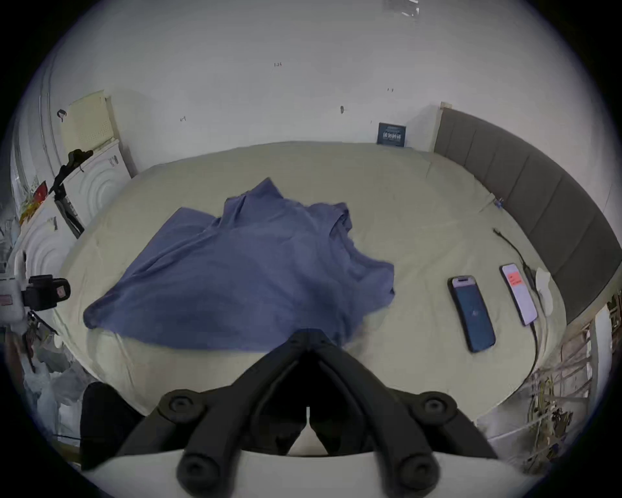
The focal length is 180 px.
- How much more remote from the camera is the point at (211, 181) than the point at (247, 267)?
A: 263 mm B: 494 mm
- A
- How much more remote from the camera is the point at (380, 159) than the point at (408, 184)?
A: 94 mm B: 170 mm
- B
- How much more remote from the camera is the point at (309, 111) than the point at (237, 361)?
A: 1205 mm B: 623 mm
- B
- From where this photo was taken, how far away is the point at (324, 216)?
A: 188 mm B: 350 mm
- B
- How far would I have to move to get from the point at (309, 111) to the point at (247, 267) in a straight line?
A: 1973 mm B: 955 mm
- B
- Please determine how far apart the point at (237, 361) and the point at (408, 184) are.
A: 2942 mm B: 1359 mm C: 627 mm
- C
